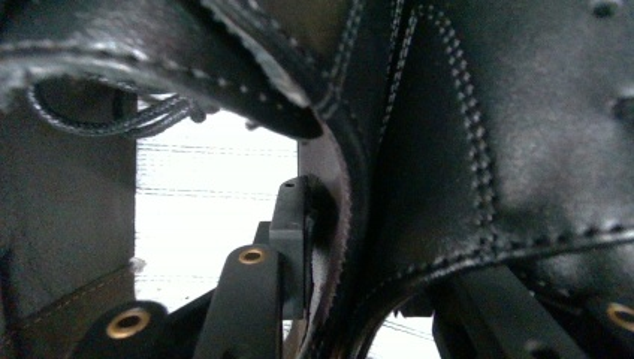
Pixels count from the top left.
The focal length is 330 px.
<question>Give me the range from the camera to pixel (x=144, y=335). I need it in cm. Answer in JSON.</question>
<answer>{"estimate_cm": 5.3}</answer>
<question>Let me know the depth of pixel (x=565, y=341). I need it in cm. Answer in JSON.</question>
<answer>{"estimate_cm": 5.1}</answer>
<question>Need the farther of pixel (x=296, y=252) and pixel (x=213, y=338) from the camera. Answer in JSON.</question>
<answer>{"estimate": "pixel (x=296, y=252)"}</answer>
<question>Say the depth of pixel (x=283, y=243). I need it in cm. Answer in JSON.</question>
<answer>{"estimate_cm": 7.5}</answer>
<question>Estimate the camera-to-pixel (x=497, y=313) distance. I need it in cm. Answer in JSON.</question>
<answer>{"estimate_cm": 5.6}</answer>
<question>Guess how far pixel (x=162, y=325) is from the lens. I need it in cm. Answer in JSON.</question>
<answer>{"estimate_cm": 5.5}</answer>
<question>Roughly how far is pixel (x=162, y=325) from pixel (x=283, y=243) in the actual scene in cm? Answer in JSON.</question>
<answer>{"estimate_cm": 2.9}</answer>
